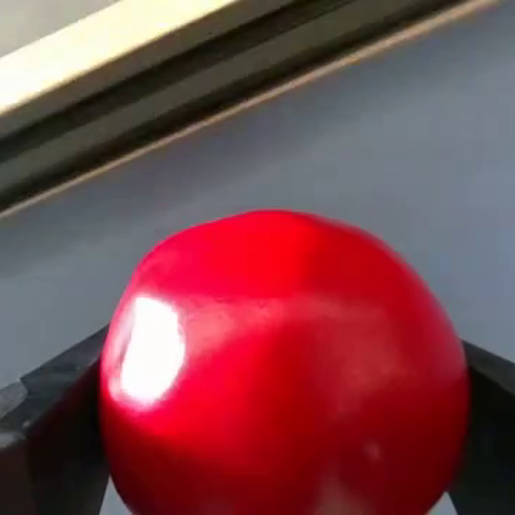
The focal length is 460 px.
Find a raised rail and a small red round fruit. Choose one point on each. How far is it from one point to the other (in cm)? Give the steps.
Raised rail: pixel (52, 129), depth ≈ 13.1 cm
Small red round fruit: pixel (282, 356), depth ≈ 6.5 cm
Offset in the image plane ≈ 7.7 cm
Depth offset = 13.1 - 6.5 = 6.6 cm
Distance = √(offset in the image plane² + depth offset²) = √(7.7² + 6.6²) = 10.1 cm
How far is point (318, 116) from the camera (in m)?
0.136
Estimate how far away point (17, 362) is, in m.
0.147
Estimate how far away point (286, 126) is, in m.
0.137
